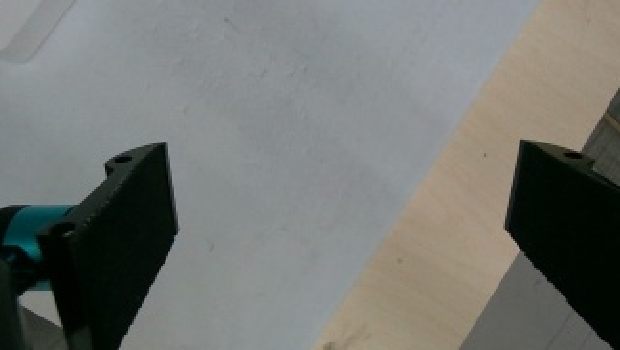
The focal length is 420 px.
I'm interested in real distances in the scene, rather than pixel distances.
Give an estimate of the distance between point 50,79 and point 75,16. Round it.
5 centimeters

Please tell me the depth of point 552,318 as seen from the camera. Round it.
114 centimeters

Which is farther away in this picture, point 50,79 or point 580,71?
Point 580,71

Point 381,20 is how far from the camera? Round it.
31 centimeters

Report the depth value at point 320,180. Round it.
31 centimeters

